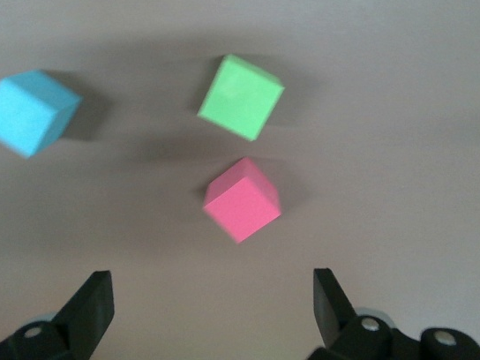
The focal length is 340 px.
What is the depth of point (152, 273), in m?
0.489
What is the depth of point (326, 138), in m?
0.407
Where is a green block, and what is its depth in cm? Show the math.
Position in the image: (243, 95)
Opposite edges: (212, 83), (270, 112)
Span in the image = sqrt((270 - 212)^2 + (112 - 83)^2) = 65 px
Physical span: about 6.6 cm
Distance = focal length * physical span / span in the image = 340 * 6.6 / 65 = 34.5 cm
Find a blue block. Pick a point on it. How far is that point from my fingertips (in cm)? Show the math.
Where the fingertips would meet: at (214, 273), depth: about 16.4 cm
Blue block: at (29, 110), depth: about 34.3 cm
Ahead = object depth - fingertip depth = 34.3 - 16.4 = 17.9 cm
Right of the fingertips: about -19.9 cm
Down from the fingertips: about -9.9 cm
Straight-line distance = sqrt(ahead^2 + right^2 + down^2) = sqrt(17.9^2 + (-19.9)^2 + (-9.9)^2) = 28.5 cm
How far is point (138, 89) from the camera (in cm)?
39.4
